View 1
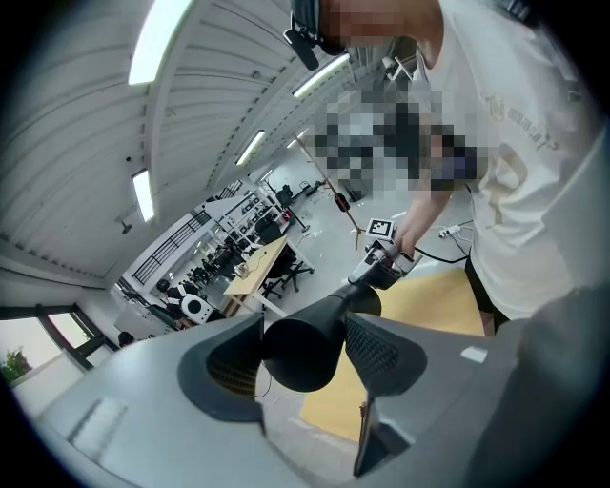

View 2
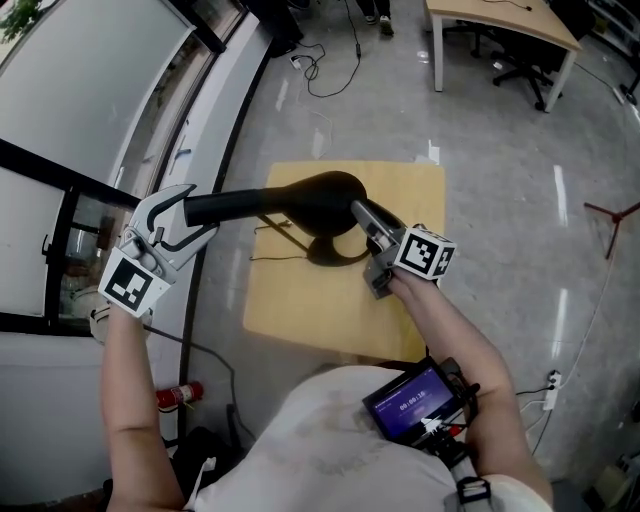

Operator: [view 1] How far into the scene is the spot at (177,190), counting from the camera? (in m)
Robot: 2.48 m
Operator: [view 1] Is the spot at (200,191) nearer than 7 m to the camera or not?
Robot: Yep
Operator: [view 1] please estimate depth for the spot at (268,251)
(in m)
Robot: 2.12 m
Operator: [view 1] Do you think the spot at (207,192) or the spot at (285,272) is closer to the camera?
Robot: The spot at (285,272)
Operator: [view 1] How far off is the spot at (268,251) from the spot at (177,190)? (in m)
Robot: 2.67 m
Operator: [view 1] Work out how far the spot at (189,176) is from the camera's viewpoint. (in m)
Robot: 2.46 m
